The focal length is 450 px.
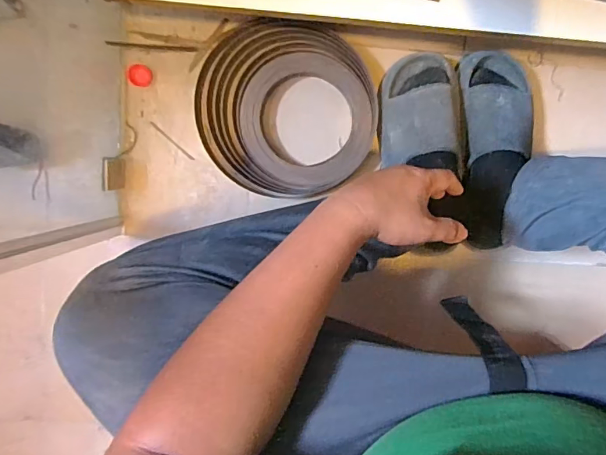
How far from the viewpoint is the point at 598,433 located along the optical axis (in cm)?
28.9

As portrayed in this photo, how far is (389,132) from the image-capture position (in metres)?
0.607

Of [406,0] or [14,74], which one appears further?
[14,74]

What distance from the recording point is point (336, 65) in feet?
2.031

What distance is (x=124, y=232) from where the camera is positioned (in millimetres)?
704

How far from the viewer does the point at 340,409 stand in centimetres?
38.5

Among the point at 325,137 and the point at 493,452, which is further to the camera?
the point at 325,137

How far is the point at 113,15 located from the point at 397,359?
63.4 cm

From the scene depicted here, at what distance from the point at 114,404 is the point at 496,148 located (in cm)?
50.8

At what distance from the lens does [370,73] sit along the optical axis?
632mm

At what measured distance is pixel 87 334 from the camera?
412 millimetres

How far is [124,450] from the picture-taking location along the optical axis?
0.322m

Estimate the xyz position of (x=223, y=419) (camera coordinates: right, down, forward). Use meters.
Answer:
(-0.054, 0.135, 0.330)

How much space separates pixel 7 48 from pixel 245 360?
1.947 ft

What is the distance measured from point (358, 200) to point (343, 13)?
11.33 inches

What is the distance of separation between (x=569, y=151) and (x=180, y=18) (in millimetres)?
600

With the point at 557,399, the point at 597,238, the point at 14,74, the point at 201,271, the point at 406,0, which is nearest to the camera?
the point at 557,399

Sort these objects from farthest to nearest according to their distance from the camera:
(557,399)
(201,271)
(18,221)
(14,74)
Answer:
1. (18,221)
2. (14,74)
3. (201,271)
4. (557,399)

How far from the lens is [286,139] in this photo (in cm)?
65.3

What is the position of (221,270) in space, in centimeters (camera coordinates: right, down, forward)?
(-7.2, 3.9, 43.1)

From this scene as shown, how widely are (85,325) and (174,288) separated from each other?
0.076 m

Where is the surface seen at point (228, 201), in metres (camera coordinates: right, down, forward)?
(-0.106, -0.038, 0.686)

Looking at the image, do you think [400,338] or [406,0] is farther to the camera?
[400,338]
